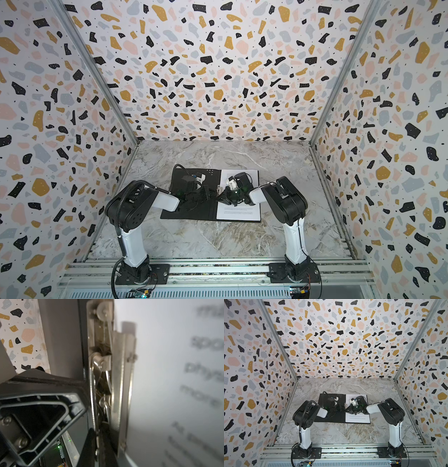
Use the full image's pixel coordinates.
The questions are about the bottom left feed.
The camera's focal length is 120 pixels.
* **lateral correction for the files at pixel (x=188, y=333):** right
